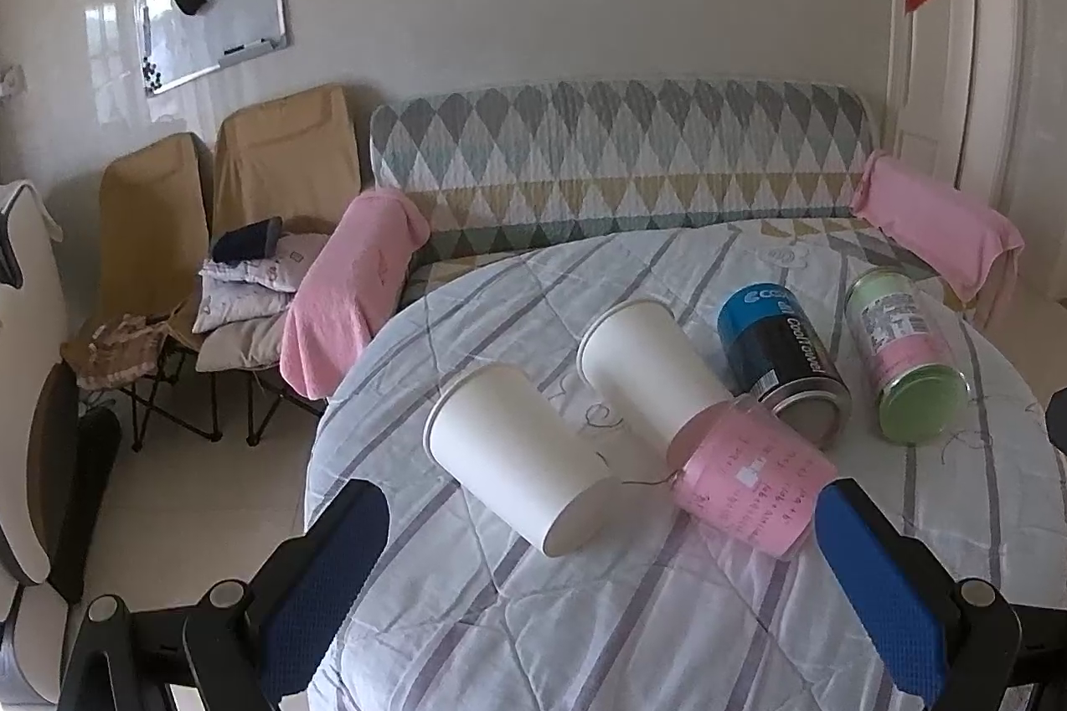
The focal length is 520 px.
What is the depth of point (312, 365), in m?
0.843
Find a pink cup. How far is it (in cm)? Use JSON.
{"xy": [756, 476], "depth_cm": 22.0}
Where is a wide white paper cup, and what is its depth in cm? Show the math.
Position in the image: (495, 435)
Opposite edges: (444, 387), (601, 524)
Size in the image = √((601 − 444)² + (524 − 387)²) = 208 px
Actual size ≈ 10.4 cm
Distance = focal length × actual size / size in the image = 520 × 10.4 / 208 = 26.0 cm
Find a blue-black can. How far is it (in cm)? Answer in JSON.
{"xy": [779, 359], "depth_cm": 28.4}
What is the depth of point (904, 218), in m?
1.336
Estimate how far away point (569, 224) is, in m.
1.400
